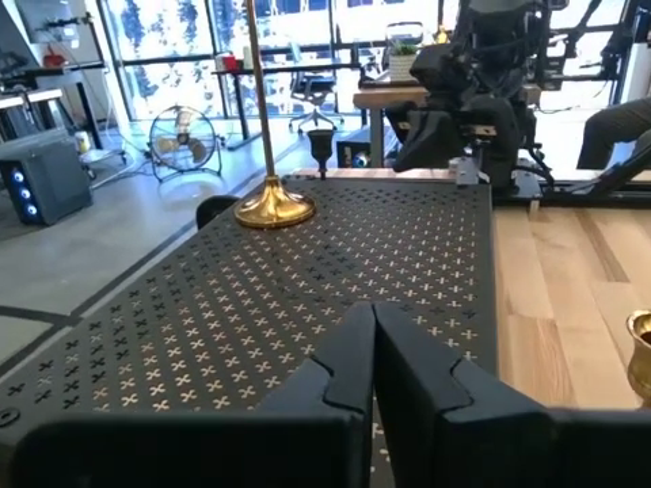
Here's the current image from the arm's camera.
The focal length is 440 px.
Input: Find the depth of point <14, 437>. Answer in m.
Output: 0.183m
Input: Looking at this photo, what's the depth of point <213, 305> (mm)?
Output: 259mm
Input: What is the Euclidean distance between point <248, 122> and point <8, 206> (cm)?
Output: 265.0cm
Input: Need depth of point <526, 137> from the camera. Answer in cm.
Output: 68.4cm
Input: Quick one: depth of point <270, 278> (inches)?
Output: 11.2in
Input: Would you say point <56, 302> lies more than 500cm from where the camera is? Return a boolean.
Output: false
